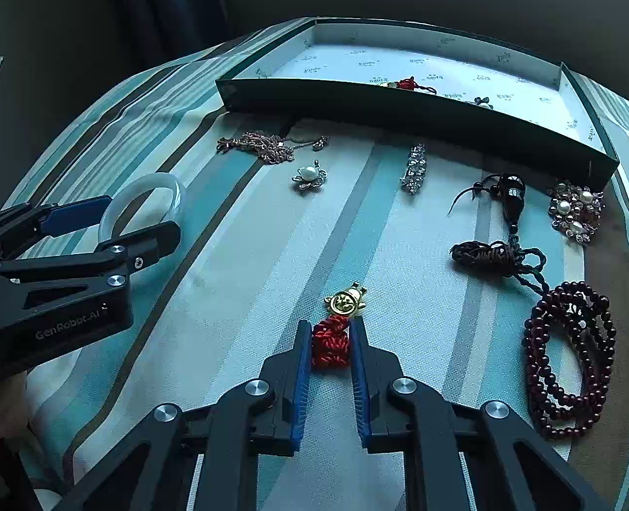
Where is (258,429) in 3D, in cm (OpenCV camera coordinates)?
(-1.5, 4.4, 6.6)

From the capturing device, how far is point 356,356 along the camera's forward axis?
0.095 meters

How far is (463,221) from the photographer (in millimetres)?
153

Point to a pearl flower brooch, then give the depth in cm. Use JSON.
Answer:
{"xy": [309, 176], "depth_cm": 17.9}

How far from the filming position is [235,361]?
0.428 feet

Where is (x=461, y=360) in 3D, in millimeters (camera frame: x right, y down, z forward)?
(64, 46, 114)

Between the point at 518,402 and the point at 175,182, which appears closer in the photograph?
the point at 518,402

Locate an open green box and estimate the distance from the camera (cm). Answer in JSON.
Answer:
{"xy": [425, 113], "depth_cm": 17.8}

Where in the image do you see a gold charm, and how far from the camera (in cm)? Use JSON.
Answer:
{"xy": [346, 301], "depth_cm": 13.4}

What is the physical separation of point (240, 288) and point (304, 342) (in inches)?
2.36

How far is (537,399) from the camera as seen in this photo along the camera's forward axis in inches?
3.62

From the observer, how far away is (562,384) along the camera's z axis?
9.5 cm

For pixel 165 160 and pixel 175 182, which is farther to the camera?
pixel 165 160

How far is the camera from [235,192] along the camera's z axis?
7.50 inches

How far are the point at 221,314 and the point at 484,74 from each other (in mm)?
345

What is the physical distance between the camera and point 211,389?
0.407ft

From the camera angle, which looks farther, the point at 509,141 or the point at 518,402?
the point at 509,141

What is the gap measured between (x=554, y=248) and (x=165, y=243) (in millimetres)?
218

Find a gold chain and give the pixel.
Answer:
(264, 146)

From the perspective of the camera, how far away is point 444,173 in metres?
0.174

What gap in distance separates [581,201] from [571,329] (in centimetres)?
8.7

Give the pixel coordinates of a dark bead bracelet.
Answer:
(571,358)
